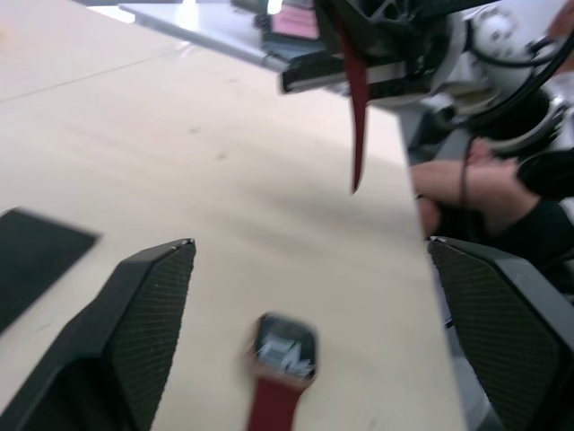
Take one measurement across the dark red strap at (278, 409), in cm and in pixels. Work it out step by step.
Actual size ≈ 2.0 cm
Opposite edges: (253, 404), (294, 413)
Size in the image = sqrt((294 - 253)^2 + (413 - 404)^2) = 42 px
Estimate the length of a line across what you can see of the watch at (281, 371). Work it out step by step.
Actual size ≈ 3.3 cm
Opposite edges: (251, 371), (316, 372)
Size in the image = sqrt((316 - 251)^2 + (372 - 371)^2) = 65 px
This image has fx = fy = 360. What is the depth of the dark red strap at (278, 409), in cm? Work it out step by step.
Distance = focal length * actual size / size in the image = 360 * 2.0 / 42 = 17.1 cm
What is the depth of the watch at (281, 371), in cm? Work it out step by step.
Distance = focal length * actual size / size in the image = 360 * 3.3 / 65 = 18.3 cm
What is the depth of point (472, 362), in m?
0.079
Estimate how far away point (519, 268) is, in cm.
7.2
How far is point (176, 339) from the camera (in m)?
0.086
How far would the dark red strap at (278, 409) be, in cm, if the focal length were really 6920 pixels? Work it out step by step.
Distance = focal length * actual size / size in the image = 6920 * 2.0 / 42 = 329.5 cm
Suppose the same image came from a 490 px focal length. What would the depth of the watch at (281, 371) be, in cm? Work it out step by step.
Distance = focal length * actual size / size in the image = 490 * 3.3 / 65 = 24.9 cm
